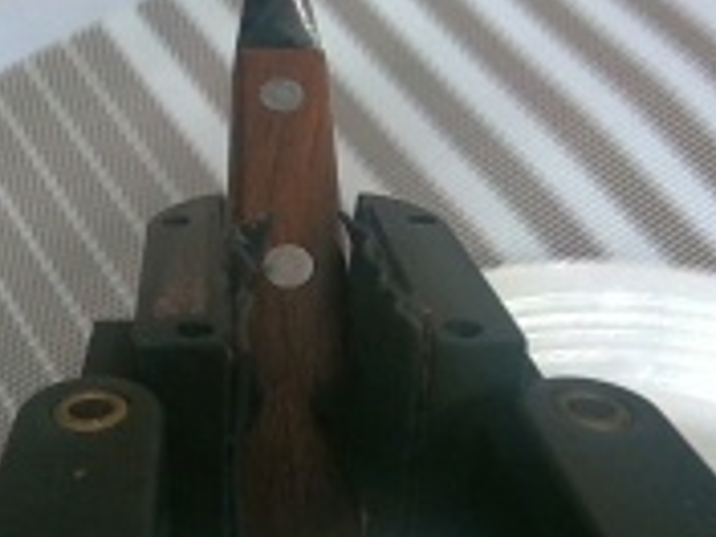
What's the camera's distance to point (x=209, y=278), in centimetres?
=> 8.7 centimetres
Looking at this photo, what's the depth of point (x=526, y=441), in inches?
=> 2.9 inches
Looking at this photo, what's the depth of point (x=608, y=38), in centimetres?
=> 25.8 centimetres
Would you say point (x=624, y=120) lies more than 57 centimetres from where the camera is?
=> no
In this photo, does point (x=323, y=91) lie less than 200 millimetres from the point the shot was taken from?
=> yes
